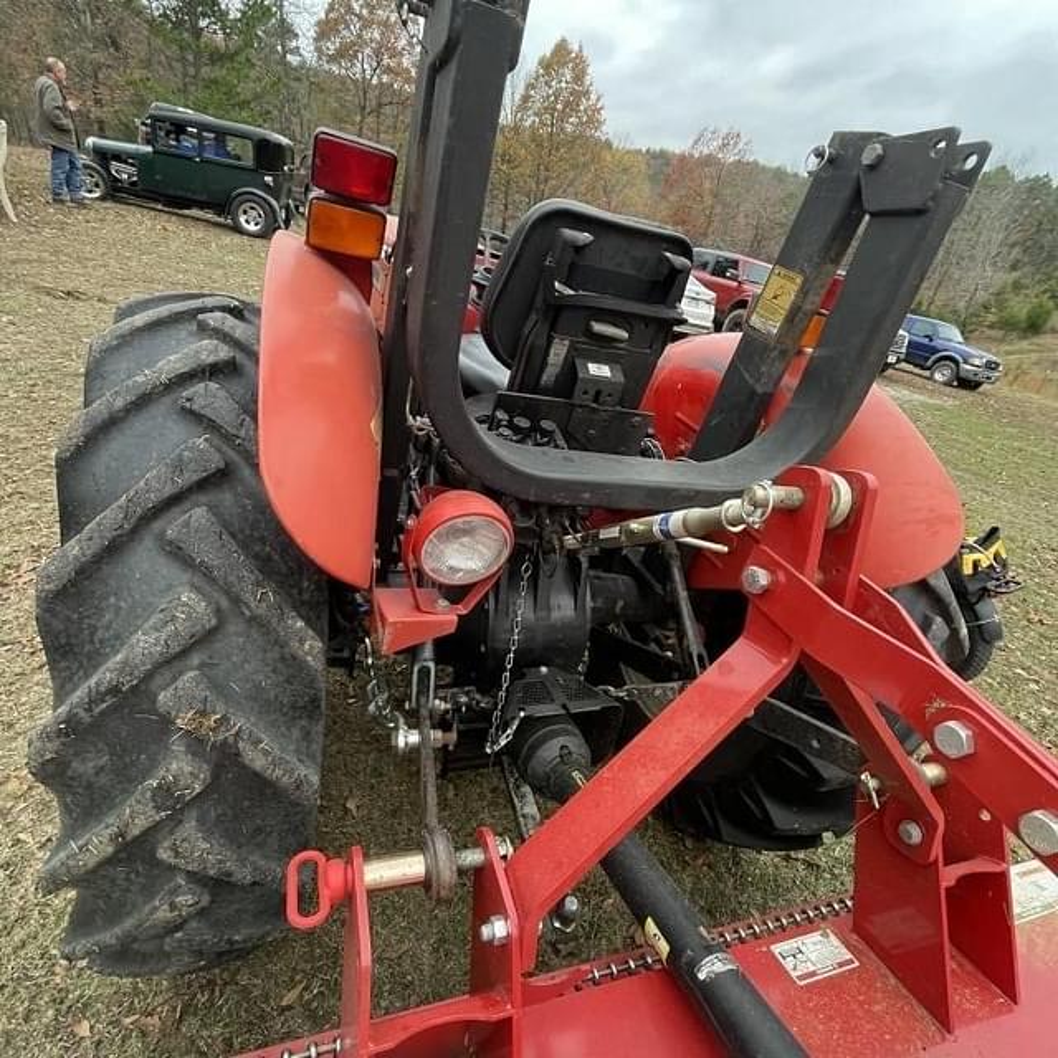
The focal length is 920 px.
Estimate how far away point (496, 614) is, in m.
1.879
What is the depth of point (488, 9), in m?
1.174
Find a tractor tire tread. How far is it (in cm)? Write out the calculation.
Position in the image: (177, 653)
Endpoints: (172, 296), (177, 971)
Apparent span = √((177 - 172)² + (971 - 296)²) = 675 px
Physical span ≈ 104.0 cm
Depth = focal length · physical span / apparent span = 920 · 104.0 / 675 = 141.7 cm
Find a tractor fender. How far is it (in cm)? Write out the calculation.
Position in the image: (321, 407)
Endpoints: (295, 235), (341, 579)
Apparent span = √((341 - 295)² + (579 - 235)²) = 347 px
Physical span ≈ 57.3 cm
Depth = focal length · physical span / apparent span = 920 · 57.3 / 347 = 151.9 cm
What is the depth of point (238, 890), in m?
1.478
